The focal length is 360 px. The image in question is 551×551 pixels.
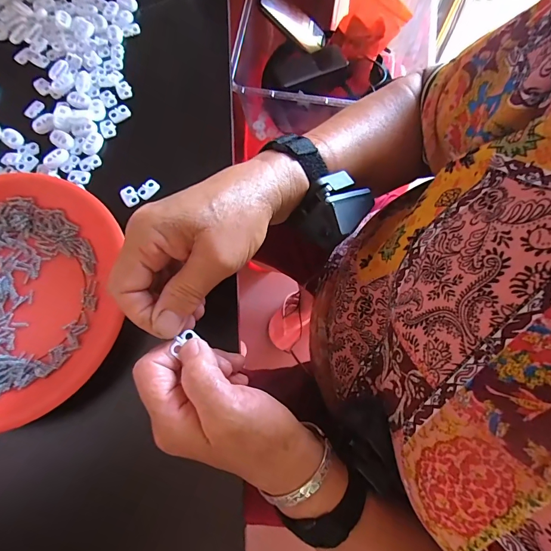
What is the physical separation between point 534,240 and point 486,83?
0.386 ft

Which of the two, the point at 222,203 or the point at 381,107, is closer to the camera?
the point at 222,203

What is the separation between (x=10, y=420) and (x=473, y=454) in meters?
0.289

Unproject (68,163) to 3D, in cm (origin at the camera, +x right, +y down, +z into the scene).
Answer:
(-18.7, -10.1, 32.5)

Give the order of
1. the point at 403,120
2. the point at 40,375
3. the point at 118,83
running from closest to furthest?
the point at 40,375 → the point at 403,120 → the point at 118,83

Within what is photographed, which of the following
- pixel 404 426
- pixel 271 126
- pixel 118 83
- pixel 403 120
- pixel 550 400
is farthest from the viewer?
pixel 271 126

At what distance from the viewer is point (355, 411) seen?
0.251m

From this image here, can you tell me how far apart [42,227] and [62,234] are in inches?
0.76

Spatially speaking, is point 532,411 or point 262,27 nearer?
point 532,411

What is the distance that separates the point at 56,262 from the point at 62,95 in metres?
0.167

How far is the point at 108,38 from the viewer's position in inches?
14.22

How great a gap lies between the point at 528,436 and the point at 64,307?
0.316m

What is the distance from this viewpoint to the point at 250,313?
1.077 meters

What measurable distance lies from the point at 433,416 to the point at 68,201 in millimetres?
309

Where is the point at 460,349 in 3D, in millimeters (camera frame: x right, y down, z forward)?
(103, 41, 200)

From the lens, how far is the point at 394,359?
246 millimetres

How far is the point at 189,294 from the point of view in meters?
0.213

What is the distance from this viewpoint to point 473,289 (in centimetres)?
19.7

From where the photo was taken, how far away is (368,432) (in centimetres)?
23.8

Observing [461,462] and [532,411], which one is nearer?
[532,411]

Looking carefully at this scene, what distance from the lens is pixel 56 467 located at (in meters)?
0.473

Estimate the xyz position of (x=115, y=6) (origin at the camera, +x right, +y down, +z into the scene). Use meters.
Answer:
(-0.164, -0.276, 0.370)

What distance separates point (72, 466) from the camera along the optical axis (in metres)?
0.486
